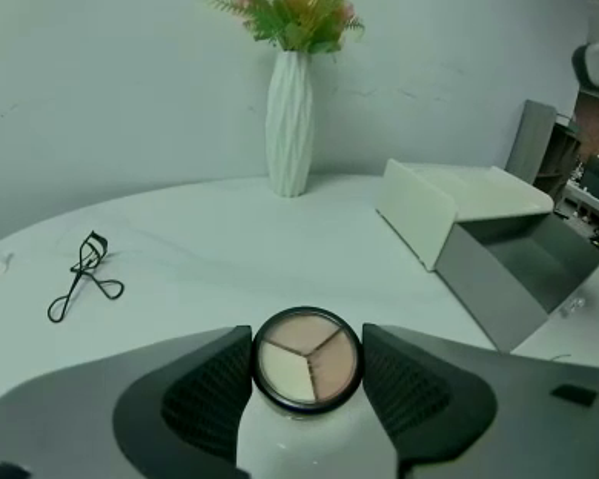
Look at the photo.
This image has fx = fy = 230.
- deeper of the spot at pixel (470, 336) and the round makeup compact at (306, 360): The spot at pixel (470, 336).
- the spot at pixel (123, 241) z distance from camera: 0.255 meters.
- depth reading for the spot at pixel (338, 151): 0.461 meters.
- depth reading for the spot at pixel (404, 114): 0.459 meters.
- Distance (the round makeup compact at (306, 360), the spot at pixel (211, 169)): 0.389 meters.
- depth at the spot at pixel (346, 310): 0.208 meters.
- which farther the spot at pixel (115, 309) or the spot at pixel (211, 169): The spot at pixel (211, 169).
